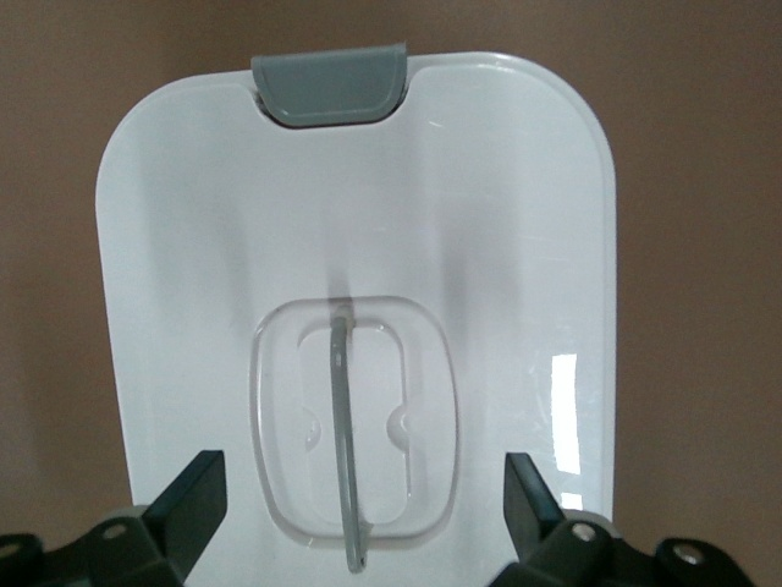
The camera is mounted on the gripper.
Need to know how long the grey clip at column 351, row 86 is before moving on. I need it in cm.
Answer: around 6.0 centimetres
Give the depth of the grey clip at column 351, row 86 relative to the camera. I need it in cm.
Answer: around 19.1 centimetres
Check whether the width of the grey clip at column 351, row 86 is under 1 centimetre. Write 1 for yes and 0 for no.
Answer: 0
